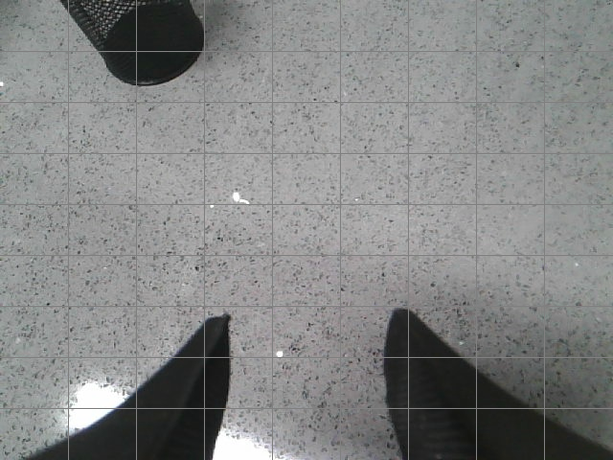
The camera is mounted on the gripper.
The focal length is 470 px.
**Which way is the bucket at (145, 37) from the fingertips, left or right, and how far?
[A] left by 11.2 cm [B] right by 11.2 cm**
[A] left by 11.2 cm

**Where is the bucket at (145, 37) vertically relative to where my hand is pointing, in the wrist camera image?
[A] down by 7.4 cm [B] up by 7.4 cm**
[B] up by 7.4 cm

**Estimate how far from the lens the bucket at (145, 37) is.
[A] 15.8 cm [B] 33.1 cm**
[B] 33.1 cm

